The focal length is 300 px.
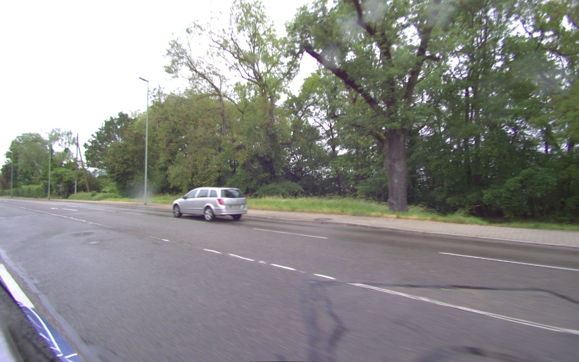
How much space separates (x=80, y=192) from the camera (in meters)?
49.4

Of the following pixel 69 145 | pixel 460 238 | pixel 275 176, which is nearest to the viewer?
pixel 460 238

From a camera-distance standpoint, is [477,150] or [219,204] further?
[477,150]

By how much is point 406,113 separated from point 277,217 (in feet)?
25.6

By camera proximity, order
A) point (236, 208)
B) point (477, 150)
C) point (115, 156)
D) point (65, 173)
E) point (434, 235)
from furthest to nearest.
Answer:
point (65, 173) → point (115, 156) → point (477, 150) → point (236, 208) → point (434, 235)

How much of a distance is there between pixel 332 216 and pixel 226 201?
17.3 ft

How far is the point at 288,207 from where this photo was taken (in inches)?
690

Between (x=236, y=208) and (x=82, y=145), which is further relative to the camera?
(x=82, y=145)

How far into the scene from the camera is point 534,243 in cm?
797

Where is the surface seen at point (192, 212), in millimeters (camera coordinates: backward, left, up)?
(-13795, 4258, -1467)

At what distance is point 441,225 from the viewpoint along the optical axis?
10.8 metres

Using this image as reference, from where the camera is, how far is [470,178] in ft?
94.1

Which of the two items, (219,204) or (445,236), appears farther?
(219,204)

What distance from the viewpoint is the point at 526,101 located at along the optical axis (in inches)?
894

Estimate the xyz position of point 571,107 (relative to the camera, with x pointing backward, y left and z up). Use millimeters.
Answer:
(-17785, -16900, 4166)

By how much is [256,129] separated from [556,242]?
25237mm

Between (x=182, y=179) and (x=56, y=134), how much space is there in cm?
4778

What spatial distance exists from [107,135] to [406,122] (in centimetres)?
4986

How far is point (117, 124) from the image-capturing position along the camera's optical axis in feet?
168

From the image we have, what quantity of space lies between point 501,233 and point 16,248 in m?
13.2

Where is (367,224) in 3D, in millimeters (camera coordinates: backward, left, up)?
(-11407, -3119, -1639)

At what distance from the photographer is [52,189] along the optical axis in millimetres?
49974

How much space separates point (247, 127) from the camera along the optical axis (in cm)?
2953
